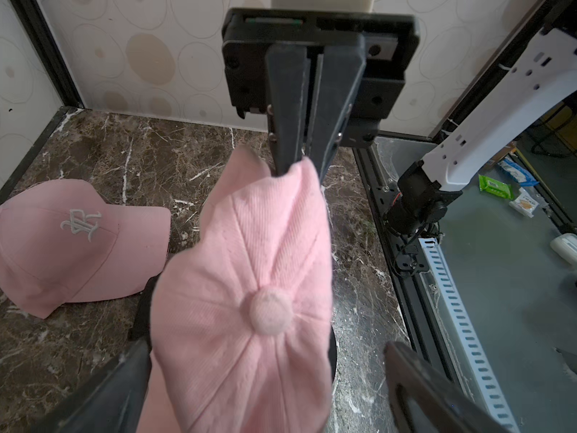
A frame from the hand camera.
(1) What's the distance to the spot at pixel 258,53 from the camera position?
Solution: about 12 centimeters
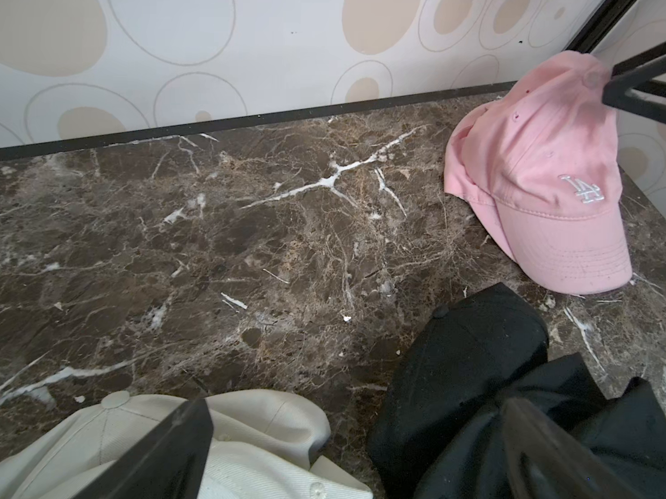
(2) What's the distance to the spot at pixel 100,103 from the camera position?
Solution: about 33 centimeters
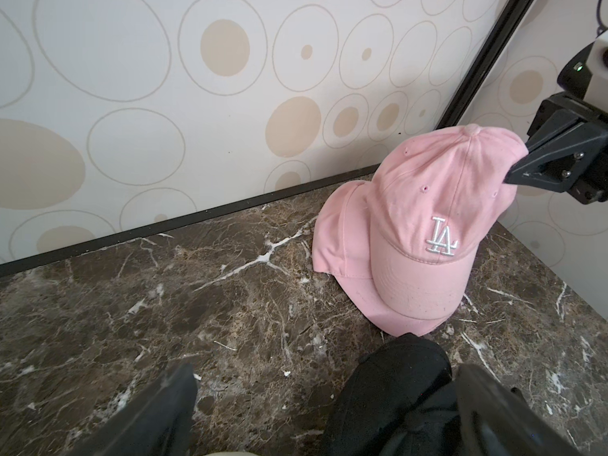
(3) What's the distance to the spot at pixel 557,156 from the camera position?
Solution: about 23 centimeters
